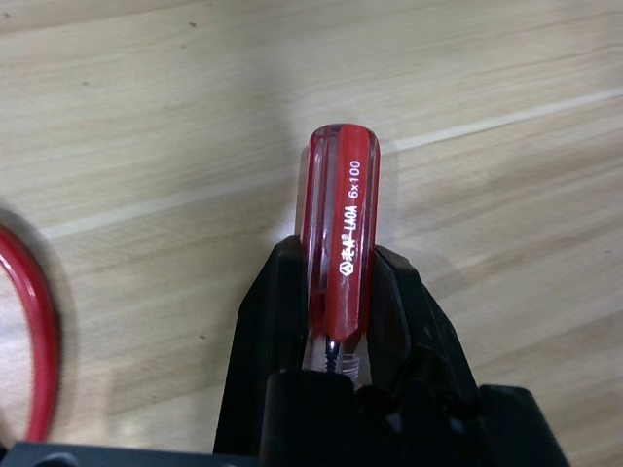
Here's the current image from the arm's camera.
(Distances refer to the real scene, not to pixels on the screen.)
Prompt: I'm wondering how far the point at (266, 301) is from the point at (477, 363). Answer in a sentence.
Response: My estimate is 0.079 metres.

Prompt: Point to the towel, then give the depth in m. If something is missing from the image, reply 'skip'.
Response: skip

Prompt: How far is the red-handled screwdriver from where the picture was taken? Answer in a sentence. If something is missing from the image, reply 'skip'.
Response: It's 0.107 metres away.

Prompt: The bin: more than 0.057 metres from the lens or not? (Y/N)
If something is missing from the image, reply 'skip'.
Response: skip

